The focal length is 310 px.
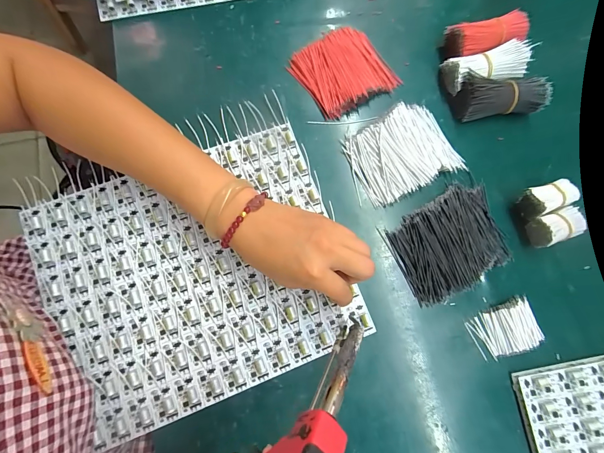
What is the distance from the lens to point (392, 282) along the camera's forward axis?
0.324 metres

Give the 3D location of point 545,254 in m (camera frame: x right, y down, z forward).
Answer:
(0.264, 0.031, 0.332)

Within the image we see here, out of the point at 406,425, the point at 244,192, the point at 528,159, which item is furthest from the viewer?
the point at 528,159

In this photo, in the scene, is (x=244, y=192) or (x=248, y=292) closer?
(x=244, y=192)

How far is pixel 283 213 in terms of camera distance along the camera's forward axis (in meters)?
0.270

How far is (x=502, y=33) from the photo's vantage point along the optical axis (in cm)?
34.8

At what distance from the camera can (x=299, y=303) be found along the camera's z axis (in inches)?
12.25

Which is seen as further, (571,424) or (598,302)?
(598,302)

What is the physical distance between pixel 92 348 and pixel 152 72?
299 mm

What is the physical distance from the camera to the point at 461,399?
0.304 meters

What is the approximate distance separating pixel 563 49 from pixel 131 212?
0.541 metres

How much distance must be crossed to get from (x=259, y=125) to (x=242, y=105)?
0.030 metres

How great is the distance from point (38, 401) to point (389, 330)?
29.0cm

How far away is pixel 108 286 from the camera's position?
30.2 centimetres

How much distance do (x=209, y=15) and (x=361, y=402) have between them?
46.2 cm

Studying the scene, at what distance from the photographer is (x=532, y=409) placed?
0.296 m

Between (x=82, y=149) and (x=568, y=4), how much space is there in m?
0.590

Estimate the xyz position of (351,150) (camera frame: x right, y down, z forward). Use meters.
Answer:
(0.055, -0.086, 0.343)

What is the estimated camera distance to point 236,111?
346mm

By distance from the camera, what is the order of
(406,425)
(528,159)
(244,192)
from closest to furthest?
(244,192)
(406,425)
(528,159)

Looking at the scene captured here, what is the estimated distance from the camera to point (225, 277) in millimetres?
311

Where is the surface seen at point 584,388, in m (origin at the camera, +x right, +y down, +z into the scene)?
(0.275, 0.158, 0.298)

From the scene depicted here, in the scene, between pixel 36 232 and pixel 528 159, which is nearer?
pixel 36 232
